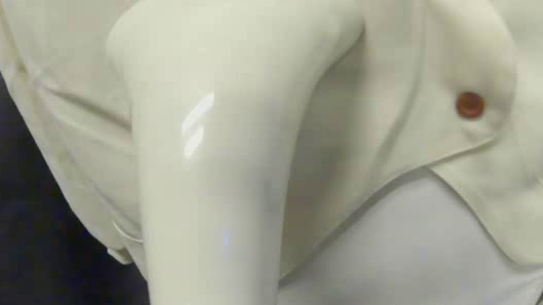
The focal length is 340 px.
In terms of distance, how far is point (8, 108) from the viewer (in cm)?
26.4

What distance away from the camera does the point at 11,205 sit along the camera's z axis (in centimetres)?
26.4

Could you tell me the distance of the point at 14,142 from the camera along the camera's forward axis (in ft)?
0.90

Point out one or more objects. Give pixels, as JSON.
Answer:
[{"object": "glossy cream garment steamer", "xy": [215, 174]}, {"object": "white under-layer", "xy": [410, 287]}]

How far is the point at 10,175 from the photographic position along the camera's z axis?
0.874ft
